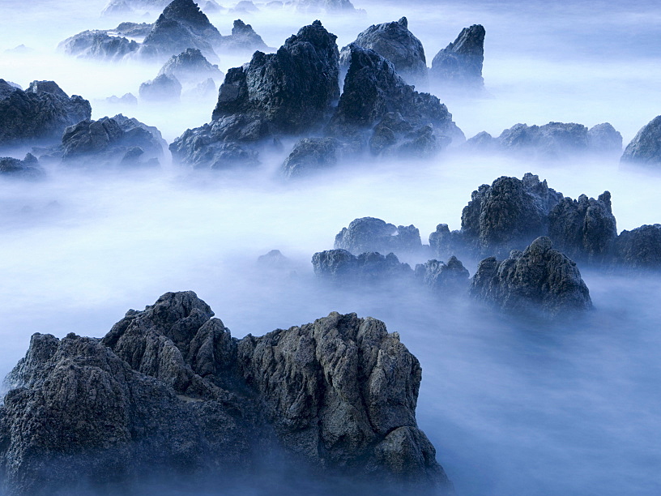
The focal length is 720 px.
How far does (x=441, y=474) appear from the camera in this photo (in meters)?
5.94

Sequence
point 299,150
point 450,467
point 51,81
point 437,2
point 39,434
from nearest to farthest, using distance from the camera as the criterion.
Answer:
point 39,434
point 450,467
point 299,150
point 51,81
point 437,2

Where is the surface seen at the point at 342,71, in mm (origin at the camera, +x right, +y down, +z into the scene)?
(279, -4215, 17133)

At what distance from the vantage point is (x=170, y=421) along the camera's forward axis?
225 inches

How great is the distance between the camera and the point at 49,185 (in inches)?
574

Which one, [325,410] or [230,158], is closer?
[325,410]

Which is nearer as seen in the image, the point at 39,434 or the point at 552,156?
the point at 39,434

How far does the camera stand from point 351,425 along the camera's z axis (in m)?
5.77

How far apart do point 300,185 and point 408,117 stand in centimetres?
371

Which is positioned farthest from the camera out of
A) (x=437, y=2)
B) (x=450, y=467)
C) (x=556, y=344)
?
(x=437, y=2)

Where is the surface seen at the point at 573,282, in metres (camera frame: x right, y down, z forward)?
(3.11, 0.44, 9.28)

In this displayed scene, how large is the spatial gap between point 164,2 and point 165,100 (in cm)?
1946

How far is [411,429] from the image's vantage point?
19.1 ft

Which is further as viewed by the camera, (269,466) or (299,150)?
(299,150)

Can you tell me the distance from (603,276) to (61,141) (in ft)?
38.8

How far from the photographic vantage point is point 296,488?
5772 mm

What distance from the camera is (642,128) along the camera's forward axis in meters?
16.7

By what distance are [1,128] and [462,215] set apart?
10818mm

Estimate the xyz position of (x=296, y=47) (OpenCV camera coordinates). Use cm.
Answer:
(-73, -424, 1512)

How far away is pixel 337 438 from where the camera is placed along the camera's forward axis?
5.83 metres

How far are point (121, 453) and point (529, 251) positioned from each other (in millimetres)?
5789

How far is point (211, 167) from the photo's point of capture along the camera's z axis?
50.6ft

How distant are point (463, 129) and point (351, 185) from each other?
7.00m
